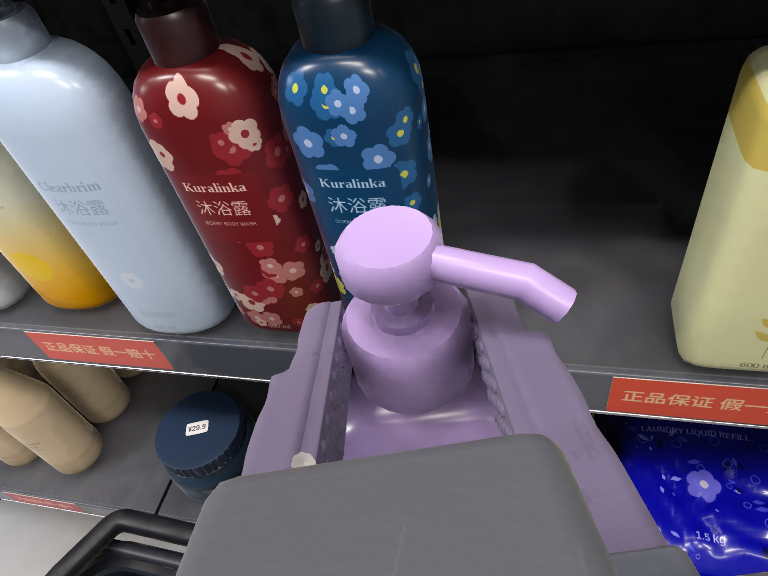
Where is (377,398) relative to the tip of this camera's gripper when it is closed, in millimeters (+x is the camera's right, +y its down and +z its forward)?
(-8, 22, -15)

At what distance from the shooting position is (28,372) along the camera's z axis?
0.87 meters

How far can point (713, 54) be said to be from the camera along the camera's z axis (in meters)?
0.56

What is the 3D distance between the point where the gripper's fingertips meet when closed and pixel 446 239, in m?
0.28

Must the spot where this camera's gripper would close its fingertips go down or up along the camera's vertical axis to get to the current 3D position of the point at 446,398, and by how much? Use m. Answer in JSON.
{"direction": "down", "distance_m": 0.021}

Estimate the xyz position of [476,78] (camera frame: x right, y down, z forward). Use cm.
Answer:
(9.7, -22.0, 60.3)

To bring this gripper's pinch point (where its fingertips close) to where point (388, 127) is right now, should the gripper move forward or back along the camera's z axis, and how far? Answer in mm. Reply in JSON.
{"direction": "forward", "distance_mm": 98}

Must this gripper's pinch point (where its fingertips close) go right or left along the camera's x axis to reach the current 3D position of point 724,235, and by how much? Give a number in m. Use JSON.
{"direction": "right", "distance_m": 0.151}

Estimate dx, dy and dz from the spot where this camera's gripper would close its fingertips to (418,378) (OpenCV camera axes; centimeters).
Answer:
(0.2, 1.4, -2.7)

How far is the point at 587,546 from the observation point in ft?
0.12

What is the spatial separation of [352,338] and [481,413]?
0.04 m

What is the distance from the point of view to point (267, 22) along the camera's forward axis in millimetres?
671

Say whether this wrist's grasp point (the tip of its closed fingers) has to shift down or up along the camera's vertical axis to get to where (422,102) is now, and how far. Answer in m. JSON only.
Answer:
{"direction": "up", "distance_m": 0.099}

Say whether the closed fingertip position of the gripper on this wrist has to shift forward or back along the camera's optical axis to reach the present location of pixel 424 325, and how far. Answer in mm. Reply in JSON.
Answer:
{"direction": "back", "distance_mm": 25}

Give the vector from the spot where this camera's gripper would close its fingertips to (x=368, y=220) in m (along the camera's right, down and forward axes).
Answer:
(-0.010, -0.024, -0.034)

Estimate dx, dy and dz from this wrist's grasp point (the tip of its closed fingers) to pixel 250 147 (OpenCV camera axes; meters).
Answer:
(-0.074, -0.079, 0.122)

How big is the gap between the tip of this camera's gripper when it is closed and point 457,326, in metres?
0.03

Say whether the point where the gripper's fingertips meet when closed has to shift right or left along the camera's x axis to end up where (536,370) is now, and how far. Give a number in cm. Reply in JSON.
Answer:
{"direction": "right", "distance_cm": 2.3}

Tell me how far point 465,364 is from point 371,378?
2.5 cm

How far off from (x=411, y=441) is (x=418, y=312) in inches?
1.41
